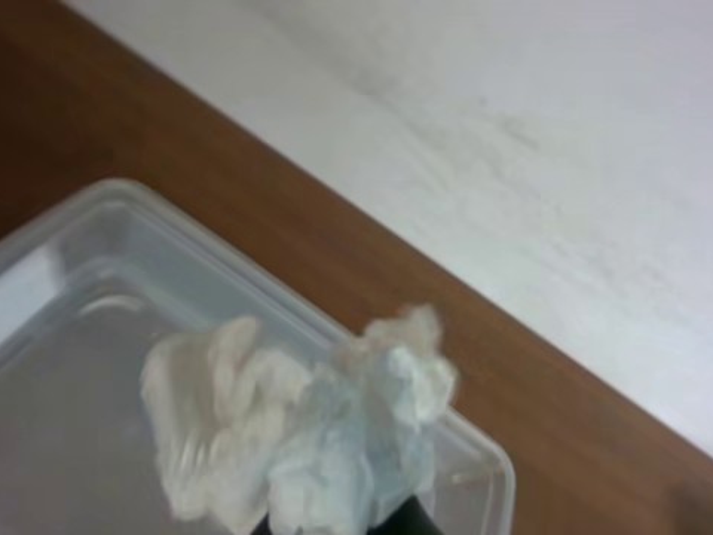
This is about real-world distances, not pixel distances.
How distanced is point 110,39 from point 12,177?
0.200m

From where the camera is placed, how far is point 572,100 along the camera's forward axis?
1.200ft

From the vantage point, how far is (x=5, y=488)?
0.894 ft

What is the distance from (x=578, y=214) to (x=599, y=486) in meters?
0.276

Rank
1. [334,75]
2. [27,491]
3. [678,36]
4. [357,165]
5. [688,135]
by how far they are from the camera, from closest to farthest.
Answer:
[27,491]
[678,36]
[688,135]
[334,75]
[357,165]

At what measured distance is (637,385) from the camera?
21.71 inches

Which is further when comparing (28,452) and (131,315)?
(131,315)

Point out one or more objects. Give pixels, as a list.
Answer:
- crumpled white tissue [299,424]
- clear tub [40,372]

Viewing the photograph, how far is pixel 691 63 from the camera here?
1.064ft

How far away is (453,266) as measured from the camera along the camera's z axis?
52.8cm

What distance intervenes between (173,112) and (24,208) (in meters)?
0.173

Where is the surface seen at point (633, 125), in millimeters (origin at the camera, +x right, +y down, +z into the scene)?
(209, -107, 363)

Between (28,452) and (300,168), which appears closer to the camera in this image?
(28,452)

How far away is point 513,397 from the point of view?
1.608 ft

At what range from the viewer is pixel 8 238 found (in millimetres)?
346

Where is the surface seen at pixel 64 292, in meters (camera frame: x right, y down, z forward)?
(-0.201, 0.017, 0.328)

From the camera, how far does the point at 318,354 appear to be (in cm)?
33.3

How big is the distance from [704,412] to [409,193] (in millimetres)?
420
